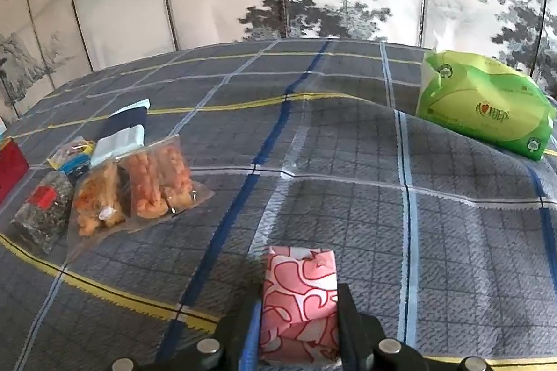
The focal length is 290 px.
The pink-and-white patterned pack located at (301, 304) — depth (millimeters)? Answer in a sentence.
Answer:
The depth of the pink-and-white patterned pack located at (301, 304) is 102 millimeters.
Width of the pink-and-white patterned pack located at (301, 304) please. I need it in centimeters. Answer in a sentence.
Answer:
Edge to edge, the pink-and-white patterned pack located at (301, 304) spans 2.8 centimeters.
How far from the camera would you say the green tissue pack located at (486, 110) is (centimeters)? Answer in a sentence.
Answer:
In camera coordinates, the green tissue pack located at (486, 110) has a depth of 19.3 centimeters.
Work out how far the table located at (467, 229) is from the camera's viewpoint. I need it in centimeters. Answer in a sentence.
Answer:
The table located at (467, 229) appears at a camera distance of 14.9 centimeters.
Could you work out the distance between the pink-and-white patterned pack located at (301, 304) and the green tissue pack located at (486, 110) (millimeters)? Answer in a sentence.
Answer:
Going straight from the pink-and-white patterned pack located at (301, 304) to the green tissue pack located at (486, 110) covers 220 millimeters.
